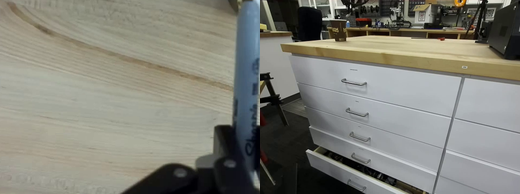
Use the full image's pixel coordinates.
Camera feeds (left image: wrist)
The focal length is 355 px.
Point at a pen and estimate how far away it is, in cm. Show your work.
Position in the image: (247, 69)
Edges: (234, 87), (258, 88)
Apparent size = √((258 − 234)² + (88 − 87)²) = 24 px
Actual size ≈ 1.1 cm
Depth = focal length × actual size ÷ apparent size = 355 × 1.1 ÷ 24 = 16.3 cm
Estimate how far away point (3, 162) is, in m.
0.308
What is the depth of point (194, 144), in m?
0.330
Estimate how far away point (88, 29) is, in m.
0.269
